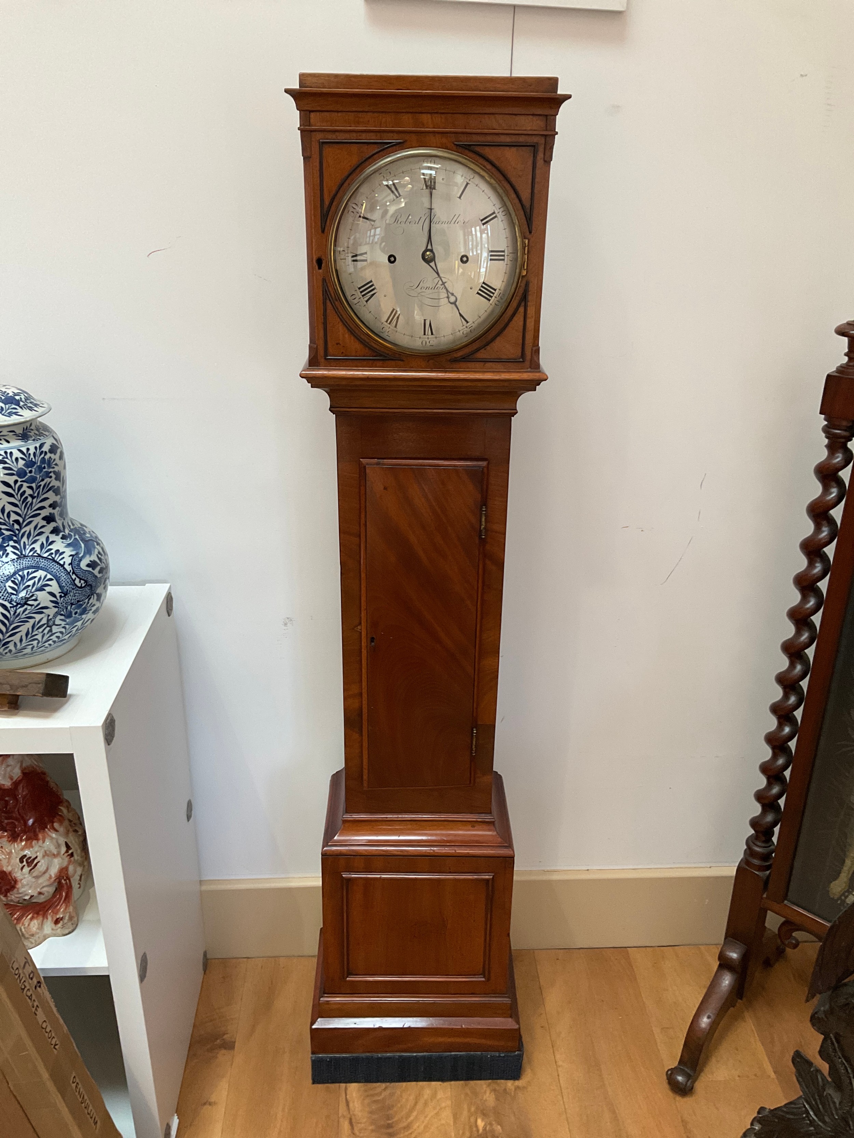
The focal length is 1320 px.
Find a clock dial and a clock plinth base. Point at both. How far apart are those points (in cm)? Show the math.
Clock dial: at (426, 250), depth ≈ 196.1 cm
Clock plinth base: at (416, 946), depth ≈ 244.9 cm
Offset in the image plane ≈ 117.6 cm
Depth offset = 244.9 - 196.1 = 48.8 cm
Straight-line distance = √(offset in the image plane² + depth offset²) = √(117.6² + 48.8²) = 127.3 cm
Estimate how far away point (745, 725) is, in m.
2.655
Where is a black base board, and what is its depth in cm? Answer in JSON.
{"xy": [418, 1068], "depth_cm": 249.9}
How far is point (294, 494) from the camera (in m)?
2.408
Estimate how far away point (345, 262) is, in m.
1.968
